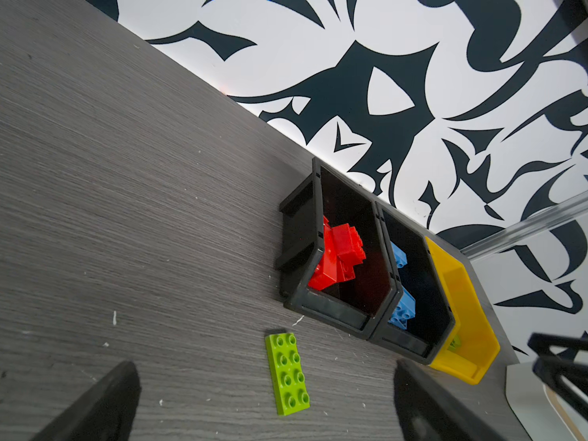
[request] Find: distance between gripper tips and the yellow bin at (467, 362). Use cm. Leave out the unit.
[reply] 44.7
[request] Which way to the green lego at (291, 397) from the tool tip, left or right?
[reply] right
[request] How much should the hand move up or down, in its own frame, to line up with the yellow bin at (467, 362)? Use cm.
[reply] down 25.6
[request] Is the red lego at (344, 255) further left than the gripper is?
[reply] nope
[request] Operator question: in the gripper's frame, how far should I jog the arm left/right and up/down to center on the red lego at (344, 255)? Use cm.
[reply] right 9.5, then down 7.3
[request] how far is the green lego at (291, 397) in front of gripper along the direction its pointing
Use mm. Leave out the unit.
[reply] 86
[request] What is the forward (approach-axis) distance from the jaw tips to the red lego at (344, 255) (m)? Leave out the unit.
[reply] 0.190
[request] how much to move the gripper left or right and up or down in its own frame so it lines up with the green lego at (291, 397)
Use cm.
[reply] right 2.7, then down 14.6
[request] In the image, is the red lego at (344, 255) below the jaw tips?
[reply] nope
